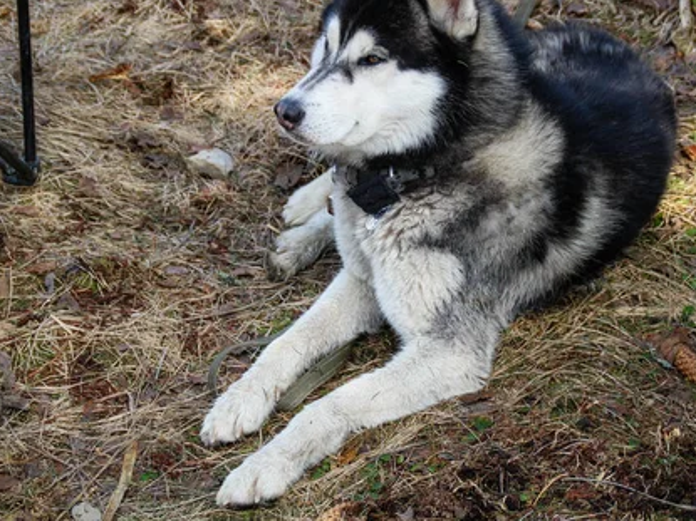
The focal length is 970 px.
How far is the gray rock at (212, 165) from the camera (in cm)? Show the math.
Endpoints: (188, 156), (232, 171)
Actual size ≈ 23.4 cm
Size in the image = √((232 - 188)² + (171 - 156)²) = 46 px
Distance = focal length · actual size / size in the image = 970 · 23.4 / 46 = 493.4 cm
